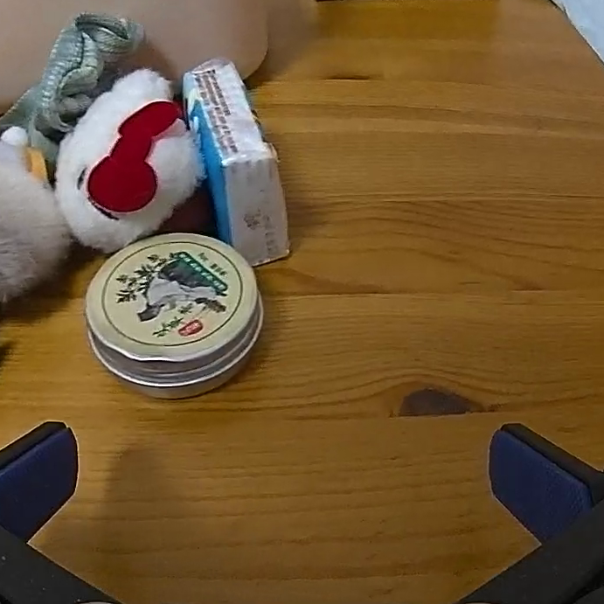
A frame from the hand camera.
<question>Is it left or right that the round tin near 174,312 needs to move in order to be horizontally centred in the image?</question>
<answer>right</answer>
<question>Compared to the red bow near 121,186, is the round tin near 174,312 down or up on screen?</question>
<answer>down</answer>
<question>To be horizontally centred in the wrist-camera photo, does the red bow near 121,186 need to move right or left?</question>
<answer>right</answer>
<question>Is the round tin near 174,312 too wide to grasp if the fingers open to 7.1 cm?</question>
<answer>no</answer>
